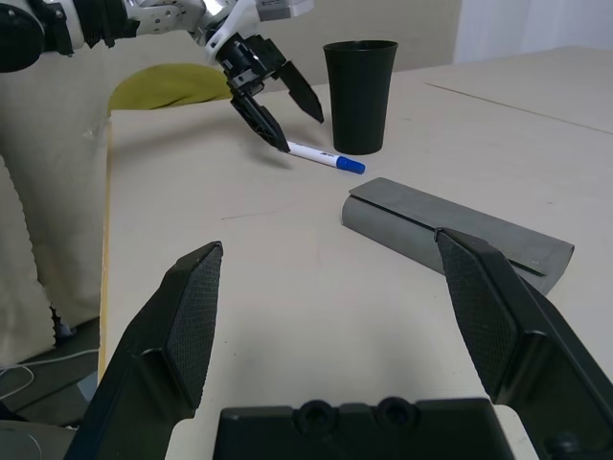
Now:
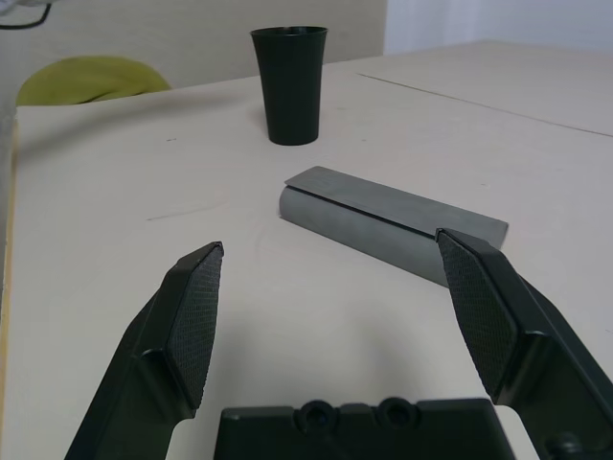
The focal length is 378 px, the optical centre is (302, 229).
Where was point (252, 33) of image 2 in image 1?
[325, 47]
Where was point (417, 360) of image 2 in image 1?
[467, 372]
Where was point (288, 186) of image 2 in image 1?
[352, 195]
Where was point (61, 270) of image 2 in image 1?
[147, 259]
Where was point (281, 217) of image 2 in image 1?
[343, 224]
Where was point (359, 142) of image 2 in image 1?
[423, 154]
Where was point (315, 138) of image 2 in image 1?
[379, 148]
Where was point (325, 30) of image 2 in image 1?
[395, 45]
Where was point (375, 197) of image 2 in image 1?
[436, 211]
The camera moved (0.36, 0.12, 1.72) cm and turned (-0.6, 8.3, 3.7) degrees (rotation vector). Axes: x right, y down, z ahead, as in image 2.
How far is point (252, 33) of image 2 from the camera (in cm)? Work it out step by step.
In image 1: (325, 47)
Lens distortion: small
Without the rotation = (325, 47) rotated by (0.6, -8.3, -3.7) degrees = (258, 42)
Parallax in y = 42 - 33 = 9 px, too small to triangulate
Depth by eye ≈ 35.4 cm
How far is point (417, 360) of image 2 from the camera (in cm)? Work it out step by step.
In image 1: (467, 372)
Lens distortion: small
Without the rotation = (467, 372) rotated by (0.6, -8.3, -3.7) degrees = (413, 352)
Parallax in y = 352 - 360 = -8 px, too small to triangulate
Depth by eye ≈ 18.7 cm
